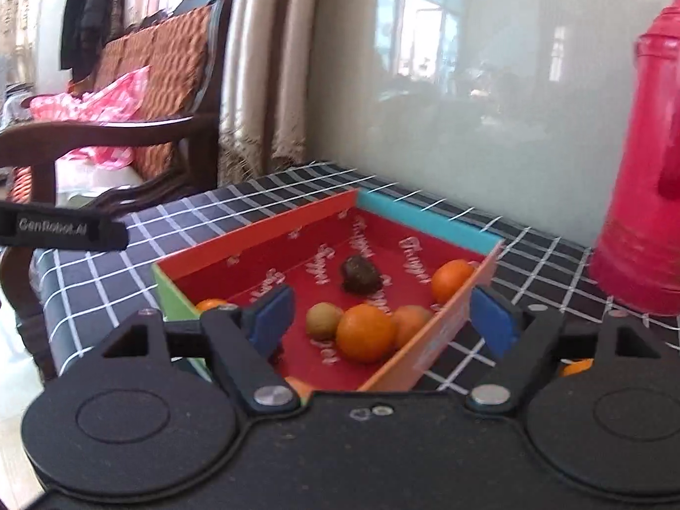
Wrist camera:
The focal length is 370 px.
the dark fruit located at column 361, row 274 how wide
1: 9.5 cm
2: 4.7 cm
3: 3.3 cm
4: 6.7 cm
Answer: 3: 3.3 cm
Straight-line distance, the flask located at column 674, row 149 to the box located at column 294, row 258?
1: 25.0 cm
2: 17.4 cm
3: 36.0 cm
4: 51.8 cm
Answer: 3: 36.0 cm
